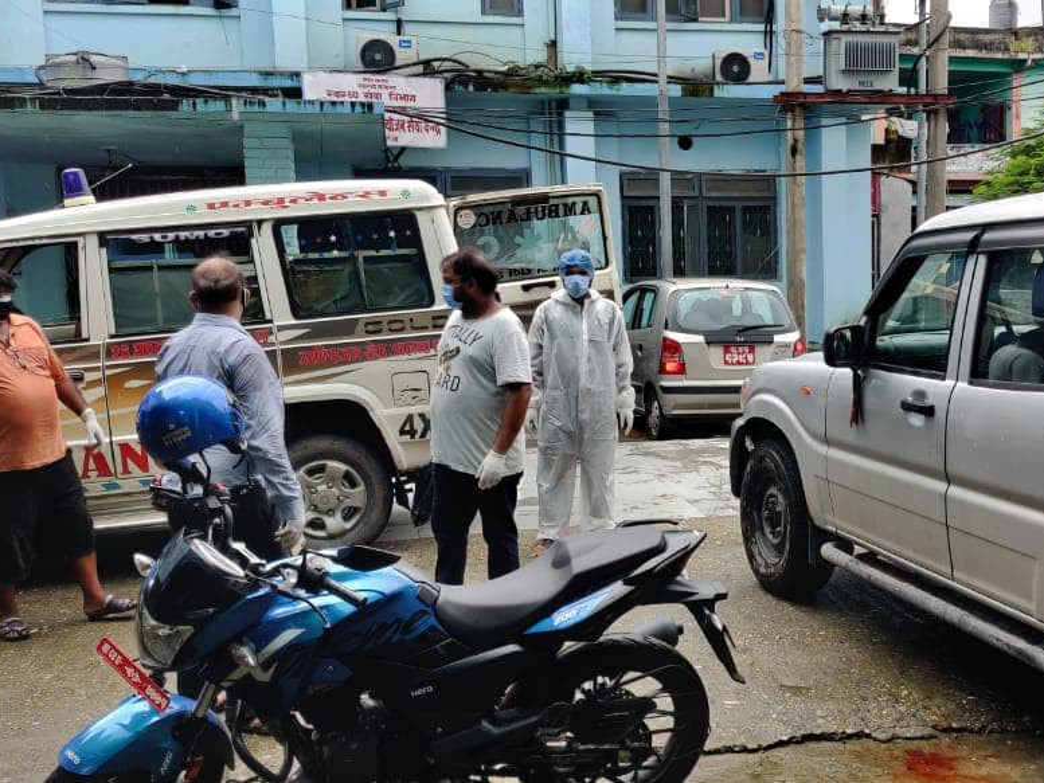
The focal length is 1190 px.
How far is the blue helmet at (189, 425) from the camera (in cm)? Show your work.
Endpoints: (136, 424), (242, 424)
Real span ≈ 25.8 cm
Span in pixels = 242 - 136 = 106 px
Depth = focal length × real span / span in pixels = 1190 × 25.8 / 106 = 289.6 cm
